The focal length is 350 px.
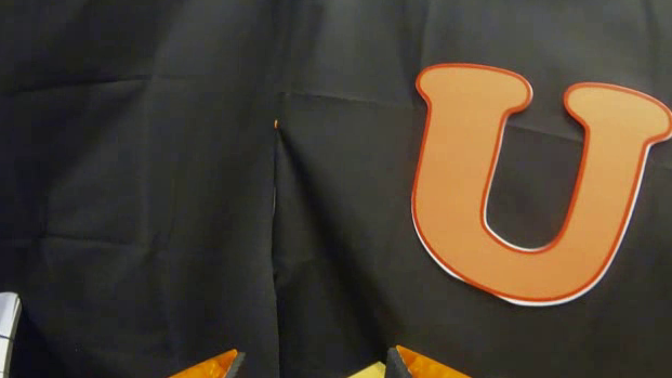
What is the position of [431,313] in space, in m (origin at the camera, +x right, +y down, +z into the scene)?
(0.136, 0.197, 0.446)

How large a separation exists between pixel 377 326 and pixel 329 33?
0.559 metres

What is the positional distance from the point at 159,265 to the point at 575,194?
689 mm

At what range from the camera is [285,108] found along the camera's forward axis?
0.598m

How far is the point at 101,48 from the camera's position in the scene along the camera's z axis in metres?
0.445

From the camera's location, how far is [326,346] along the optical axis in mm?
642

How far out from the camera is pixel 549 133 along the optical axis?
1.078 ft

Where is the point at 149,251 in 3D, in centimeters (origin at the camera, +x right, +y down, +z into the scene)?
(-35.8, 13.2, 58.8)

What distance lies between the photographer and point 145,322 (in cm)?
61.4

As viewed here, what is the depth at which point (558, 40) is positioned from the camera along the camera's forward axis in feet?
0.993

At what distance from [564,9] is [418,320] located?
20.21 inches

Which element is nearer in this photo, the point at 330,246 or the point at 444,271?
the point at 444,271

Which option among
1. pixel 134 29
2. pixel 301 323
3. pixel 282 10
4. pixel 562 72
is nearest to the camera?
pixel 562 72

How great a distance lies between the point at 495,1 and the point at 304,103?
1.165 feet

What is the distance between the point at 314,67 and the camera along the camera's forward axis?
55.1 centimetres

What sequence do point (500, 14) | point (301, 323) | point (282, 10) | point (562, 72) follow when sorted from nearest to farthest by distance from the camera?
point (562, 72)
point (500, 14)
point (282, 10)
point (301, 323)

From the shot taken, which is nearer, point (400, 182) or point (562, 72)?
point (562, 72)

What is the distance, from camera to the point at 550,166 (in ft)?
1.084

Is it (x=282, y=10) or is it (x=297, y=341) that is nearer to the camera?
(x=282, y=10)

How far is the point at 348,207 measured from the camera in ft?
1.747

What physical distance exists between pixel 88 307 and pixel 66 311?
0.223ft

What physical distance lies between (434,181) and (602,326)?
297 mm

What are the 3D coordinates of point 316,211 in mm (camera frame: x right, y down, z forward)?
(-33, 44, 586)
